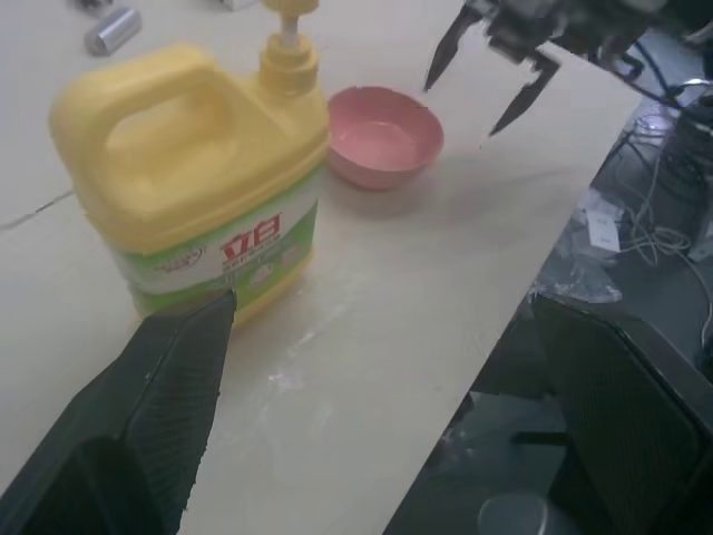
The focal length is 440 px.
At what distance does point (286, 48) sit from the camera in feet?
0.722

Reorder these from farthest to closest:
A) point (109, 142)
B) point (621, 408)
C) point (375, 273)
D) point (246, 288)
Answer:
point (375, 273) → point (246, 288) → point (109, 142) → point (621, 408)

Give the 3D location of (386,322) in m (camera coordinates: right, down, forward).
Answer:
(0.026, 0.045, 0.378)

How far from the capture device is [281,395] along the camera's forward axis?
331 millimetres

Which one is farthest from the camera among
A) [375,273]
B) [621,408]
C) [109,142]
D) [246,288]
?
[375,273]

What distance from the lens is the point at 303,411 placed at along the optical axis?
32.8 cm

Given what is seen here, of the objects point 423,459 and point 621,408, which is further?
point 423,459

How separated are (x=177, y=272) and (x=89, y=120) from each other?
9.6 cm

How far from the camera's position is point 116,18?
494 mm

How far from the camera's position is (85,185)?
18.9 cm

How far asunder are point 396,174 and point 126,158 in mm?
268

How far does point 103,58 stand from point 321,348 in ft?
1.385

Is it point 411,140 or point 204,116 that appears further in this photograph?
point 411,140

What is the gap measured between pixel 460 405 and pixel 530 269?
0.531 feet

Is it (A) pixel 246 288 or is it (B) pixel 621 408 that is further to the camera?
(A) pixel 246 288

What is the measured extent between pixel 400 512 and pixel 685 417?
292mm

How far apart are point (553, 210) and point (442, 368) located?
0.786 ft

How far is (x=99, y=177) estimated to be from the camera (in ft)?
0.606

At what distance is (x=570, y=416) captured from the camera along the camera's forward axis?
8.2 centimetres

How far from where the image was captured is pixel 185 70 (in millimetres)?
190

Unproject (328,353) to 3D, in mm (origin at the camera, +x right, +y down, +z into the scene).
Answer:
(-22, 68, 354)

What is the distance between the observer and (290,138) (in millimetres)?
235

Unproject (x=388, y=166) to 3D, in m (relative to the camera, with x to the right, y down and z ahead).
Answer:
(0.034, -0.110, 0.462)
